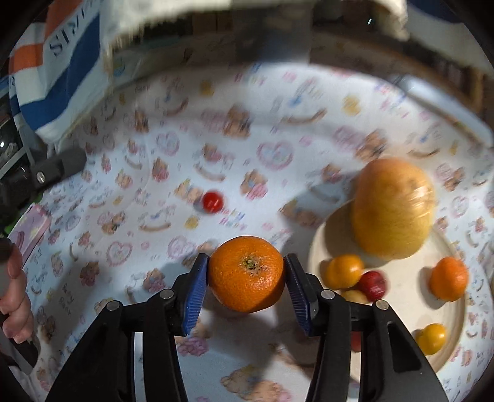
Passing an item from the spot of the red cherry tomato located at x=211, y=200 to the spot of the large orange-yellow fruit located at x=395, y=200, which image direction does it move: left or right? Right
Would a small pan to the left move the large orange-yellow fruit located at x=395, y=200 closer to the edge of the picture? Yes
